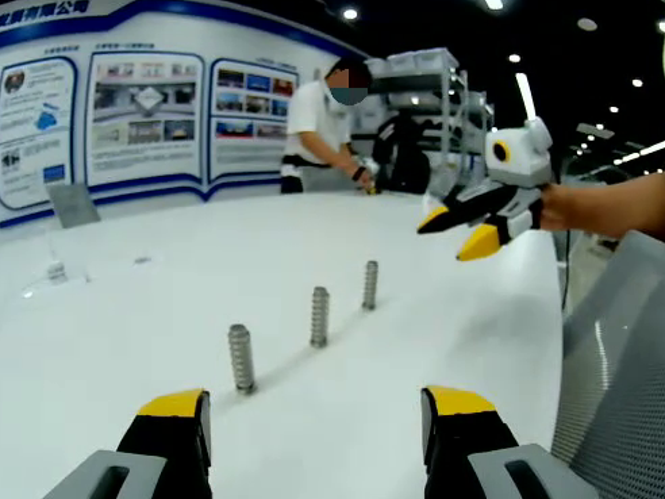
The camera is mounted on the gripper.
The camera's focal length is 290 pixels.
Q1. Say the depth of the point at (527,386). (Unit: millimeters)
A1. 195 millimeters

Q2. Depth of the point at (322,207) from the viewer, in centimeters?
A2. 101.2 centimeters

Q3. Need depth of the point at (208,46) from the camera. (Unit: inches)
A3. 69.2 inches

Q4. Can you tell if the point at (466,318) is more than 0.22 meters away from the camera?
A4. yes

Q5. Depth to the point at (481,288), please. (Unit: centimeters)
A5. 40.2 centimeters

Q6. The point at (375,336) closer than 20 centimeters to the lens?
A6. no

